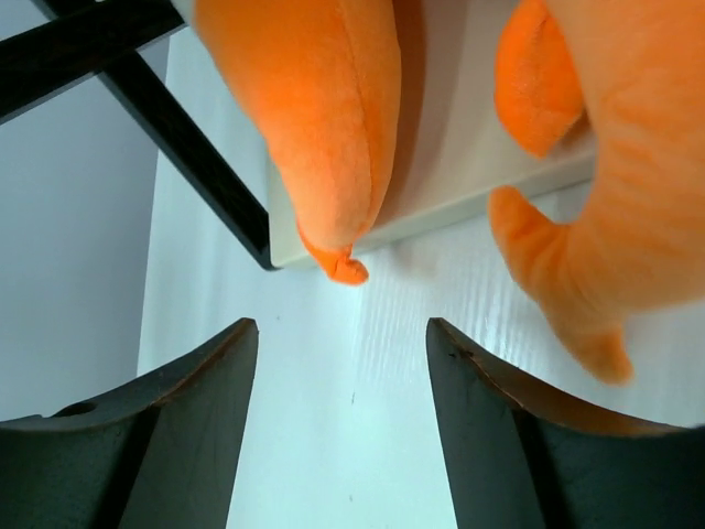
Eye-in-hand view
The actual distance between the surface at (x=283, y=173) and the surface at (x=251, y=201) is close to 4.5 inches.
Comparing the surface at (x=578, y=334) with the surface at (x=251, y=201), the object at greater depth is the surface at (x=251, y=201).
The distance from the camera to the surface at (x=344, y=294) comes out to 10.2 inches.
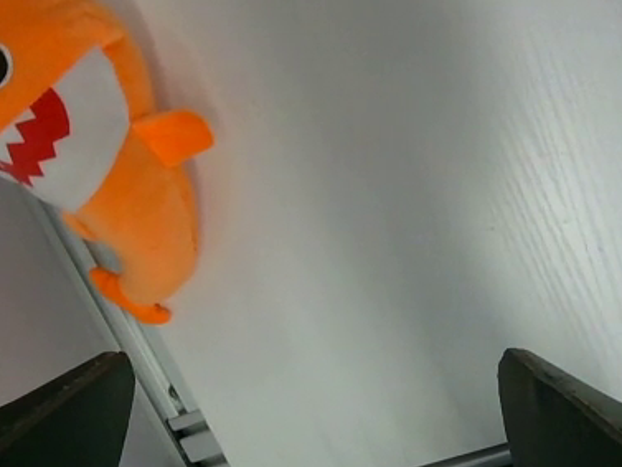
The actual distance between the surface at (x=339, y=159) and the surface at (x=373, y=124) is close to 1.1 inches.
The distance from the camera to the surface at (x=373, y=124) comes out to 15.0 inches.
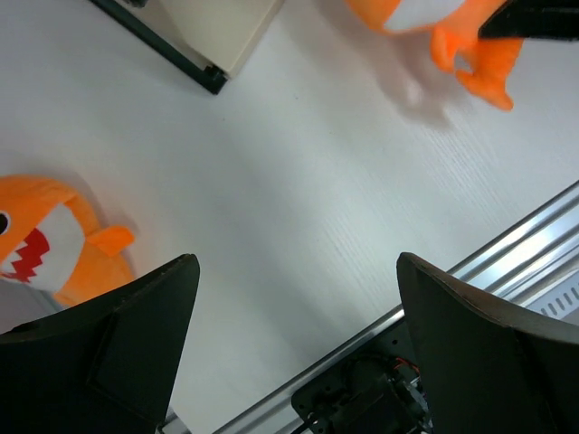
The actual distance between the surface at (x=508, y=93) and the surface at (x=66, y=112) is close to 20.1 inches.
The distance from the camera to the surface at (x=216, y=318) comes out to 16.9 inches.
